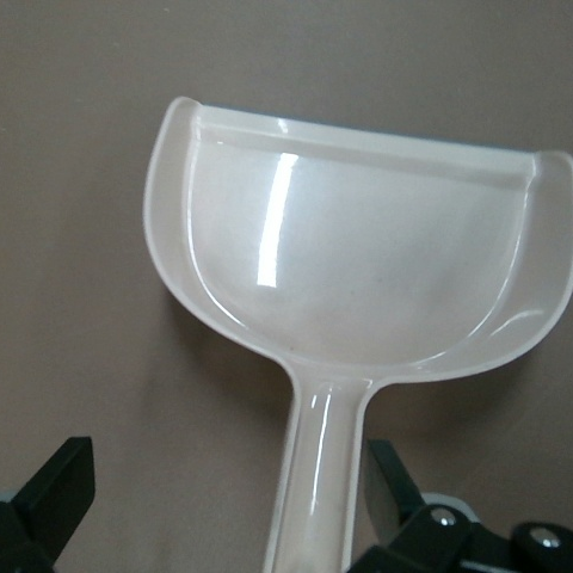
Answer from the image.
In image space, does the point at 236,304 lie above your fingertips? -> Yes.
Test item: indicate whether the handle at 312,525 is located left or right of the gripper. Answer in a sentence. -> Compared with the jaws, the handle at 312,525 is off to the right.
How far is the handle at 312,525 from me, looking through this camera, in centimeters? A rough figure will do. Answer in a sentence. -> From the lens, the handle at 312,525 is about 18 centimetres away.
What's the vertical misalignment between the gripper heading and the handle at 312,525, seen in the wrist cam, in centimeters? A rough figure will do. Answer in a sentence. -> The up/down move of the end effector in its own frame that lines it up with the handle at 312,525 is 3 centimetres down.
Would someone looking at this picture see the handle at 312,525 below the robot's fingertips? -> Yes.
